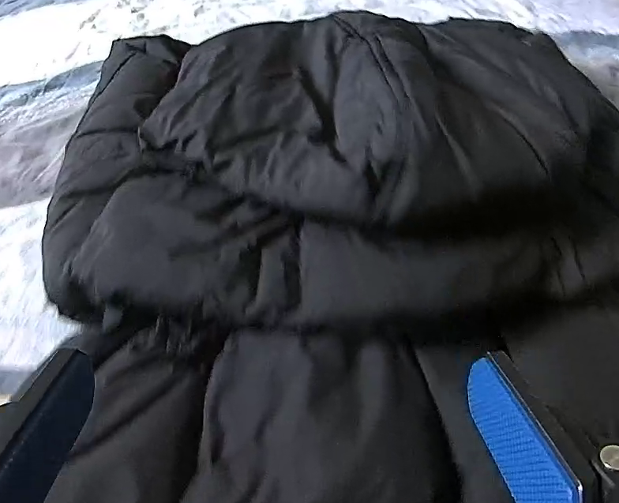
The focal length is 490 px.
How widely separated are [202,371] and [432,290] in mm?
124

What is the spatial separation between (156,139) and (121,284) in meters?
0.097

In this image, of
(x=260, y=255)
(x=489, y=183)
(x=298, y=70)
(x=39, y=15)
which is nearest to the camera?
(x=489, y=183)

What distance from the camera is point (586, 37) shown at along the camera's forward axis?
0.653 meters

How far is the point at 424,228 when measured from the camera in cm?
23.0

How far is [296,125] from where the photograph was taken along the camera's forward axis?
264 millimetres

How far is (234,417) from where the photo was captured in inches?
8.64

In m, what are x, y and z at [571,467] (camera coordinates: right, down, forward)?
(0.045, 0.037, 0.068)

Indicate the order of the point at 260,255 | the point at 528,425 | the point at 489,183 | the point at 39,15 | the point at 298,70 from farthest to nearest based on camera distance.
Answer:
1. the point at 39,15
2. the point at 298,70
3. the point at 260,255
4. the point at 489,183
5. the point at 528,425

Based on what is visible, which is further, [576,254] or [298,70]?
[298,70]

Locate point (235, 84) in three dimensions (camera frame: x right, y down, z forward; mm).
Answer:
(-46, -107, 296)

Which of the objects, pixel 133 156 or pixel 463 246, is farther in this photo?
pixel 133 156

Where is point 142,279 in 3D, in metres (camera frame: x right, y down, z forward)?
(-0.089, 0.016, 0.250)

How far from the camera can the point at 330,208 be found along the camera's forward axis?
0.231m

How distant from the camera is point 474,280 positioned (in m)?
0.234

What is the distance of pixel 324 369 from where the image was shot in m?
0.228

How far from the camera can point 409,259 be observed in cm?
23.5

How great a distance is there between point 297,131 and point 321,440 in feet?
0.519

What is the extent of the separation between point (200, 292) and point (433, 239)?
0.394 feet

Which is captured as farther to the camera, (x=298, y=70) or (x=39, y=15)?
(x=39, y=15)

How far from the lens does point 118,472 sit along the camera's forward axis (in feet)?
0.659

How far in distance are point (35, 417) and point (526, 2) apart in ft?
3.139

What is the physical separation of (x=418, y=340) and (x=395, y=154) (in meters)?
0.098
